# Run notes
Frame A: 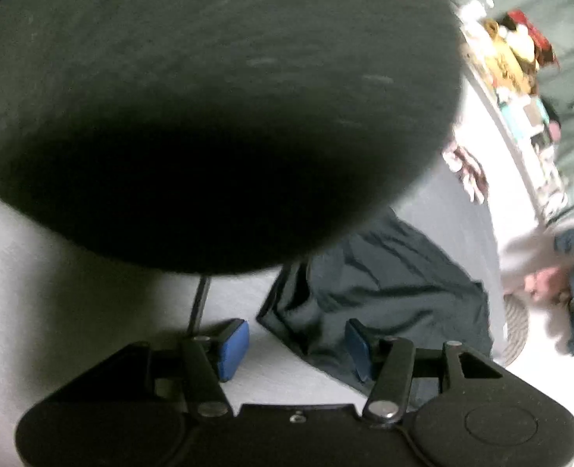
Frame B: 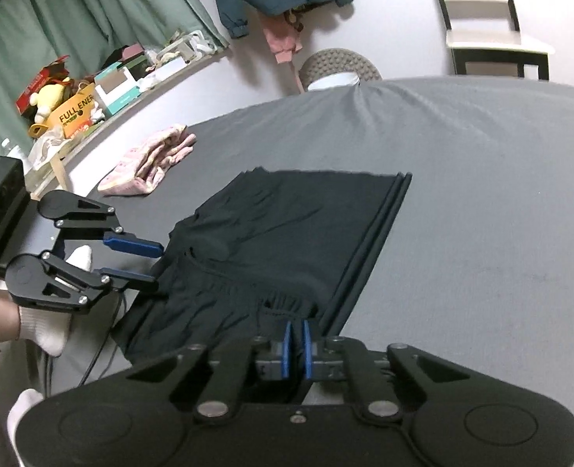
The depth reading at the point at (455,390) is 5.3 cm.
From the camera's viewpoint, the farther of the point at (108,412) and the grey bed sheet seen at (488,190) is the grey bed sheet seen at (488,190).
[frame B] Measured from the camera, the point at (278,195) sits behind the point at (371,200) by 5.6 cm.
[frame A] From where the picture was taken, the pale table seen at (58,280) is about 9.5 cm away.
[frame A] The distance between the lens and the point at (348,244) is 20.7 cm.
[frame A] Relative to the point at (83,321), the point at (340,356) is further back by 6.3 cm.
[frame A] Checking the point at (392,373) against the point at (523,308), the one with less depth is the point at (392,373).
